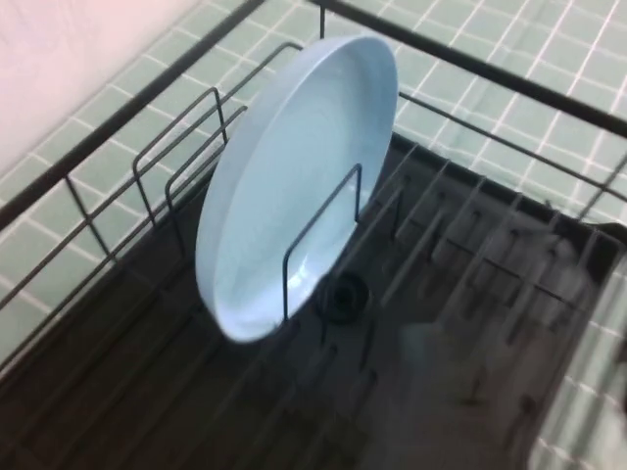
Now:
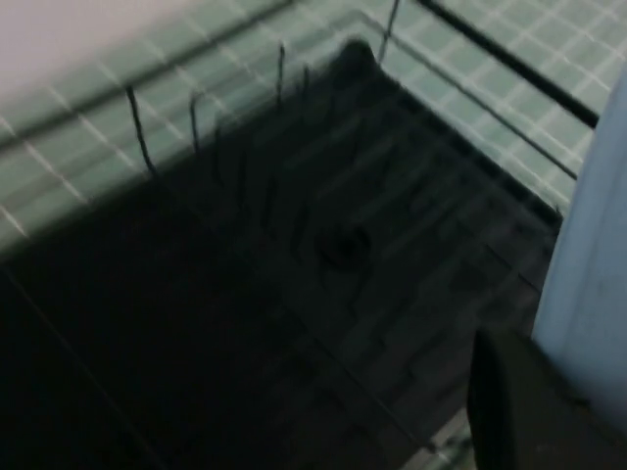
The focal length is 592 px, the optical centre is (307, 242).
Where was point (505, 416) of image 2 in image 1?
on the gripper
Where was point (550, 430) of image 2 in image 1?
on the gripper
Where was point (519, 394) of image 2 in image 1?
on the gripper
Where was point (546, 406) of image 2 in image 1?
on the gripper
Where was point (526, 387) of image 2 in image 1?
on the gripper
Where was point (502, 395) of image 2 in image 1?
on the gripper
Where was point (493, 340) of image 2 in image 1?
on the gripper
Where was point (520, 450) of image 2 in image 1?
on the gripper
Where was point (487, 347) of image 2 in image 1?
on the gripper
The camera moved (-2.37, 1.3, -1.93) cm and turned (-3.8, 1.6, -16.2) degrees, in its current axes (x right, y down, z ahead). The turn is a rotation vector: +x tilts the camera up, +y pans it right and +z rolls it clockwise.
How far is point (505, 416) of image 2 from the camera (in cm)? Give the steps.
Match in image 1: it moves with the camera, so can't triangulate
Estimated depth ~ 8.0 cm
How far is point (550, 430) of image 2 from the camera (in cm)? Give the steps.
Match in image 1: it moves with the camera, so can't triangulate
Estimated depth ~ 7.5 cm
